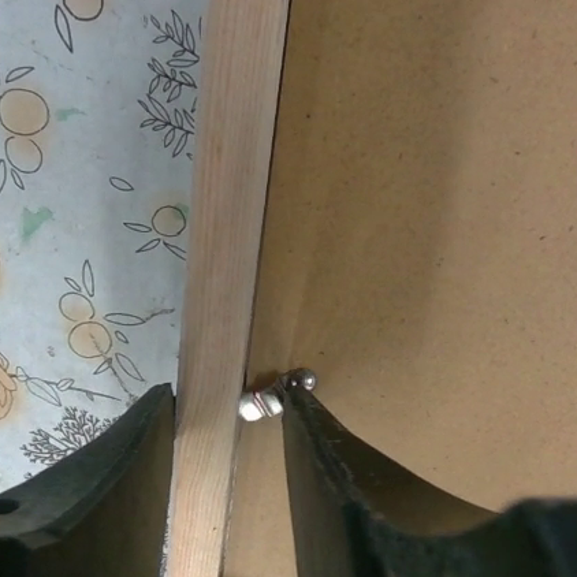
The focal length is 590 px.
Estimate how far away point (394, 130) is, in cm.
12.4
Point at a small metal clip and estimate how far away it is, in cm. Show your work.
Position in the image: (260, 405)
Edges: (239, 415), (315, 377)
Apparent size = sqrt((315 - 239)**2 + (415 - 377)**2) = 85 px
Actual size ~ 2.1 cm
Distance from the camera = focal length * actual size / apparent size = 590 * 2.1 / 85 = 14.6 cm
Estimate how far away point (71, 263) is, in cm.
15.6
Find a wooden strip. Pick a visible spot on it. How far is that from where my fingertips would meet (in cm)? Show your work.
Where the fingertips would meet: at (228, 399), depth ~ 14.9 cm
Wooden strip: at (219, 175), depth ~ 12.0 cm
Forward = object depth - fingertip depth = 12.0 - 14.9 = -2.9 cm
Right of the fingertips ~ -0.2 cm
Down from the fingertips ~ -4.9 cm
Total distance = sqrt(forward**2 + right**2 + down**2) = sqrt((-2.9)**2 + (-0.2)**2 + (-4.9)**2) = 5.7 cm
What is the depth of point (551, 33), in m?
0.115
